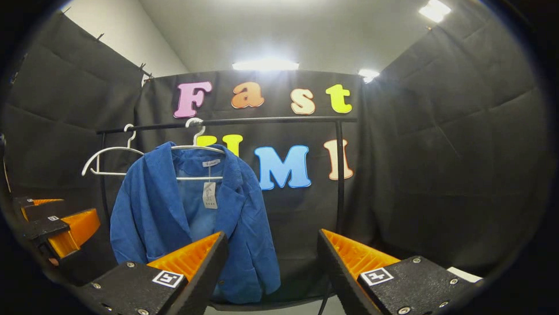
viewer distance to the spot at pixel (225, 49): 2.195 meters
far object the spot at pixel (292, 42) vs the spot at pixel (239, 135): the spot at pixel (292, 42)
front-most of the spot at pixel (267, 130), the spot at pixel (403, 158): the spot at pixel (403, 158)
the spot at pixel (376, 98) camera range: 1.103 meters
measured depth of the spot at pixel (356, 134): 1.155 meters
spatial distance the spot at pixel (239, 135) to the spot at pixel (267, 130): 0.180 meters
straight-line distance the spot at pixel (403, 158) to the spot at pixel (225, 49): 2.701 meters
